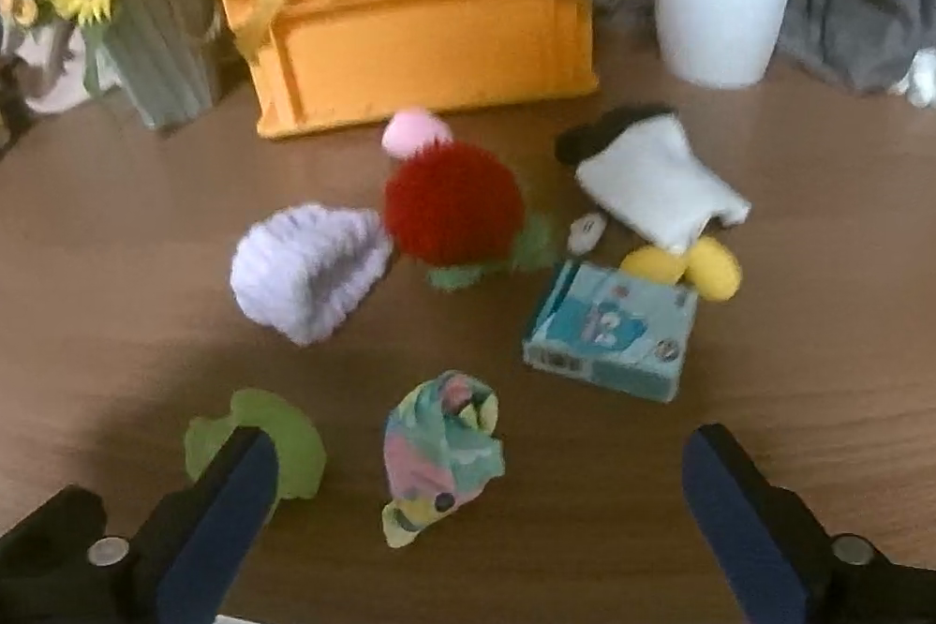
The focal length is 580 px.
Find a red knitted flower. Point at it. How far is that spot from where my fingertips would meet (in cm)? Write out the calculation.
Where the fingertips would meet: at (484, 427), depth ≈ 12.9 cm
Red knitted flower: at (452, 210), depth ≈ 28.8 cm
Forward = object depth − fingertip depth = 28.8 − 12.9 = 15.9 cm
Right of the fingertips ≈ -1.5 cm
Down from the fingertips ≈ -6.6 cm
Total distance = √(forward² + right² + down²) = √(15.9² + (-1.5)² + (-6.6)²) = 17.3 cm
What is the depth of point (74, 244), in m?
0.393
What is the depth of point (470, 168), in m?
0.294
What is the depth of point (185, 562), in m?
0.069
